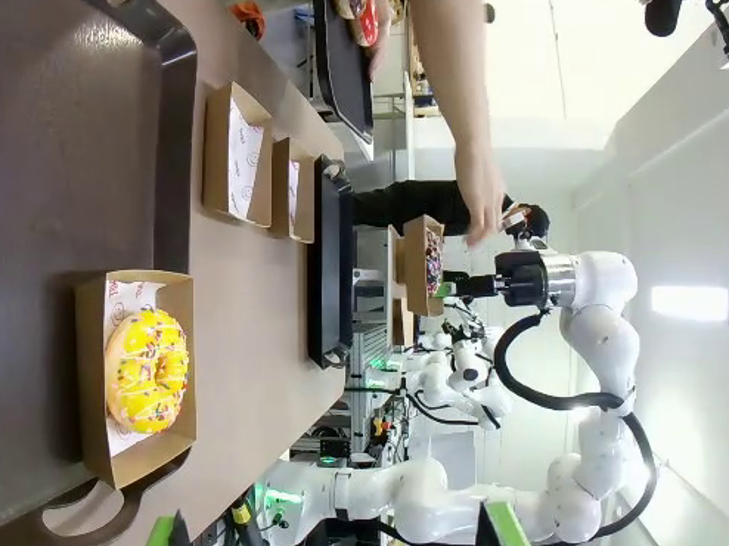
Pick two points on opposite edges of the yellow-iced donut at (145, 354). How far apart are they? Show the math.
Actual size ≈ 9.0 cm
Opposite edges: (146, 310), (146, 433)
Size in the image = 433 - 310 = 123 px
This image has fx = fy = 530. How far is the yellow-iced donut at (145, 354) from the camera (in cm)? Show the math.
Depth = focal length * actual size / size in the image = 530 * 9.0 / 123 = 38.8 cm
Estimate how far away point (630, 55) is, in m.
3.708
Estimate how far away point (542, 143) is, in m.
4.060
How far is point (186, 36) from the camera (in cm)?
41.1
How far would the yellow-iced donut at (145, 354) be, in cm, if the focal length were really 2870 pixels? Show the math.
Depth = focal length * actual size / size in the image = 2870 * 9.0 / 123 = 210.0 cm
